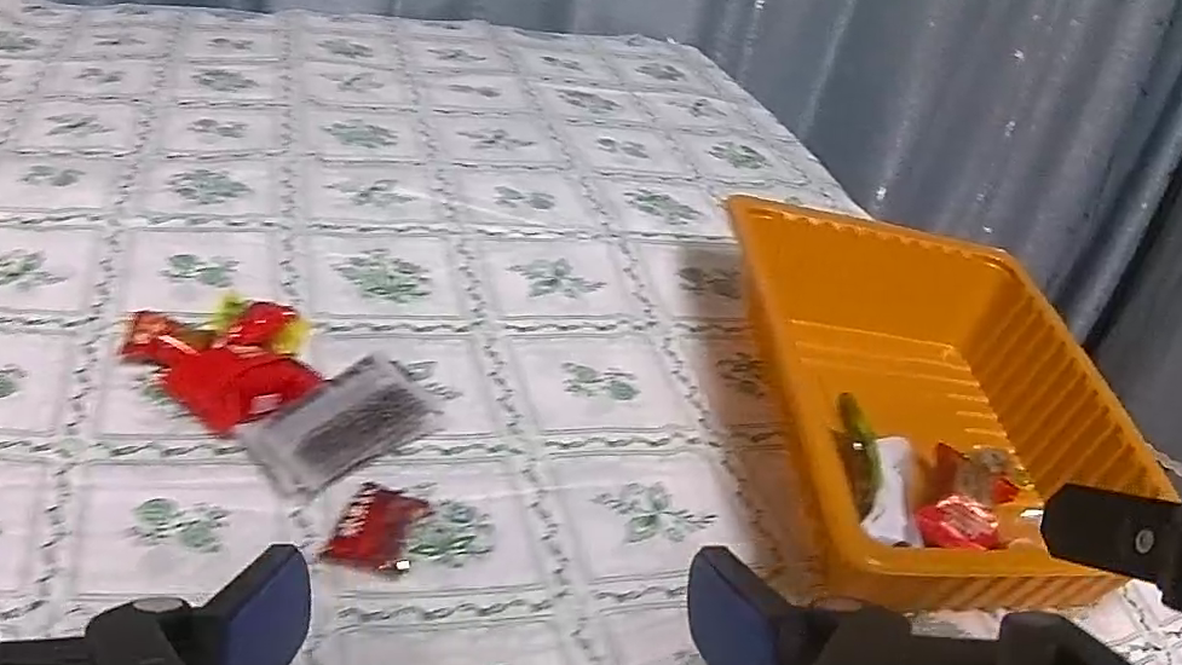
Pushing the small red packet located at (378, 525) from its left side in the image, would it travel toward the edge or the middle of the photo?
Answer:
the middle
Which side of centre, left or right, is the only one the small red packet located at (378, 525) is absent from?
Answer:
right
